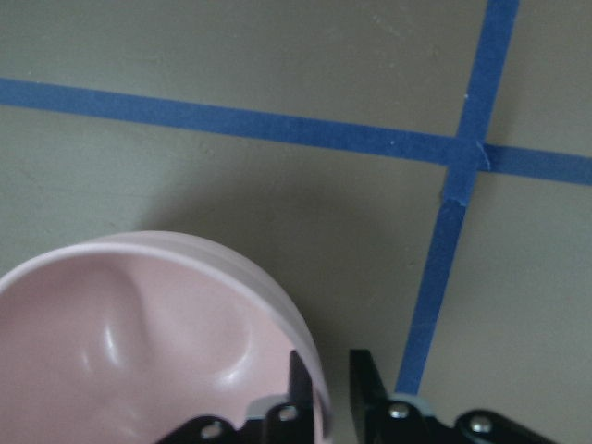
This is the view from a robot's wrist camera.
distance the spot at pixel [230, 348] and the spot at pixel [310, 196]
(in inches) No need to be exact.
3 inches
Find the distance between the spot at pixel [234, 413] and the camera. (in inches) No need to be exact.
7 inches
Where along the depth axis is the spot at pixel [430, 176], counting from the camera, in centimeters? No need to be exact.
16 centimeters
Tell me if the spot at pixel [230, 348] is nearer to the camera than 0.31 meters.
Yes
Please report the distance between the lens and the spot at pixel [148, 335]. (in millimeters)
184 millimeters
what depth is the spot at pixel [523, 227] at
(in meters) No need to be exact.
0.16 meters
